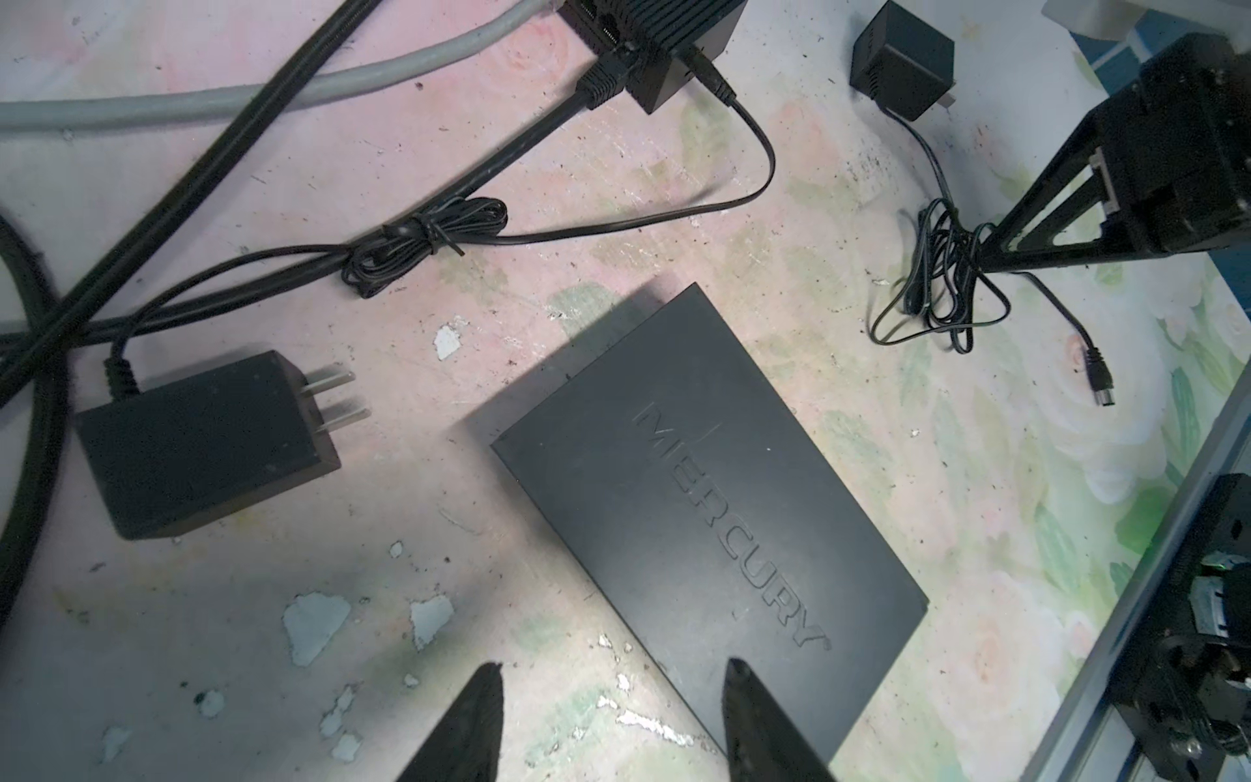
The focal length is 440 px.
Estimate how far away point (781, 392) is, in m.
0.21
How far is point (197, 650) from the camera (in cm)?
13.4
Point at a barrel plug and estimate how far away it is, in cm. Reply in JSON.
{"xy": [1100, 390], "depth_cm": 28.6}
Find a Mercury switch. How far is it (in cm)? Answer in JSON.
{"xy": [704, 528], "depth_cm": 16.6}
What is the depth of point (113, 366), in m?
0.13
